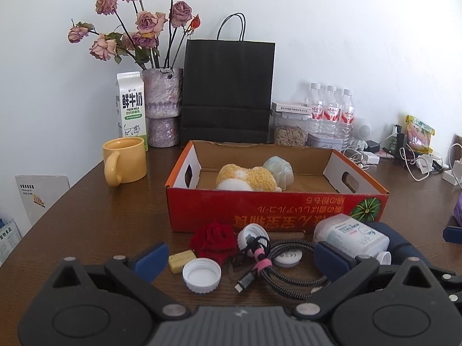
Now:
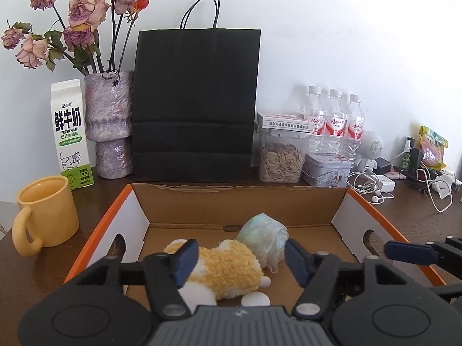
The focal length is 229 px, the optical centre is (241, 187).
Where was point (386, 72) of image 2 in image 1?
[375, 71]
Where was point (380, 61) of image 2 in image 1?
[370, 63]
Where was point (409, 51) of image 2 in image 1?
[396, 53]
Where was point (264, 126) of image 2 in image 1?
[277, 110]
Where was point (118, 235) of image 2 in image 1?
[189, 166]
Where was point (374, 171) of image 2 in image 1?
[364, 150]
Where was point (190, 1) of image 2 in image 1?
[221, 17]
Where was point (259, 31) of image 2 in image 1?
[273, 44]
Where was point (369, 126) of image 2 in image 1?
[360, 114]
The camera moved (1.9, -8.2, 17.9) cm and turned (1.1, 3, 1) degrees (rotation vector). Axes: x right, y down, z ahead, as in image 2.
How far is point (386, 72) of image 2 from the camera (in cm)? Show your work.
Match in image 1: (375, 71)
Lens distortion: too large to triangulate
Estimated depth ≈ 52.4 cm
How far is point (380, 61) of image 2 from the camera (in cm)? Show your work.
Match in image 1: (370, 63)
Lens distortion: too large to triangulate
Estimated depth ≈ 51.0 cm
